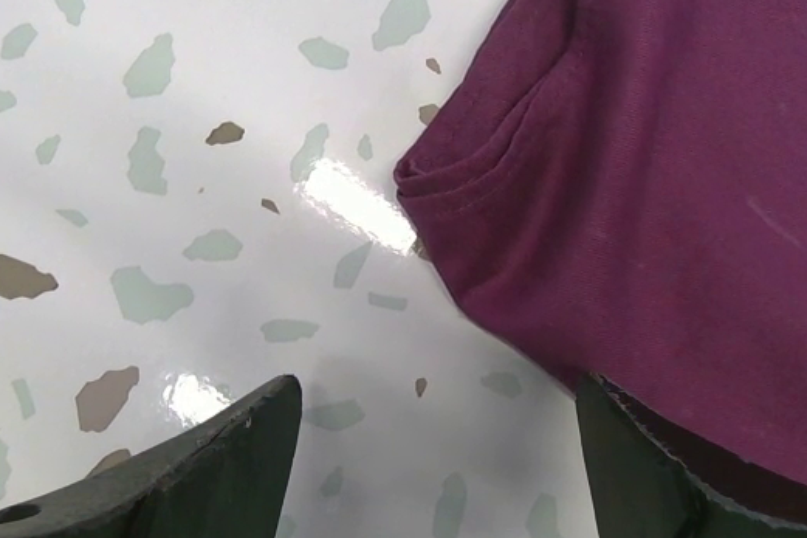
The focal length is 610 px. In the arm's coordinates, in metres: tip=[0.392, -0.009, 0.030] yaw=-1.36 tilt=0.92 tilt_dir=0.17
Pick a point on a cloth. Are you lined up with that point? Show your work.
Cloth: pixel (682, 185)
Spot straight below the gripper: (439, 381)
Error right in the picture ~ 0.067 m
Error up in the picture ~ 0.054 m
Picture right, in the arm's axes = (cos(yaw), sin(yaw)) = (cos(-1.36), sin(-1.36)) = (0.209, -0.978)
Picture up, in the arm's axes = (-sin(yaw), cos(yaw)) = (0.978, 0.209)
Move = error right * picture right + error up * picture up = 0.067 * (0.209, -0.978) + 0.054 * (0.978, 0.209) = (0.067, -0.054) m
Goal = tip + move = (0.392, -0.009) + (0.067, -0.054) = (0.459, -0.063) m
Distance to move = sqrt(0.067**2 + (-0.054)**2) = 0.086 m
Lined up (within 0.02 m)? 0.086 >= 0.02, so no
